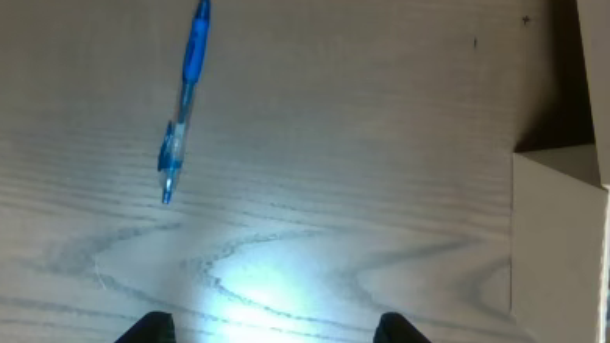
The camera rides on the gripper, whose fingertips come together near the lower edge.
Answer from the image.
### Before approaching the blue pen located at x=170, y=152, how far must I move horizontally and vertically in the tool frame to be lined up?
left 2.7in, then down 3.0in

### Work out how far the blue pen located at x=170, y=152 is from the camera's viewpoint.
around 13.7in

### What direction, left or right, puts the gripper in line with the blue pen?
left

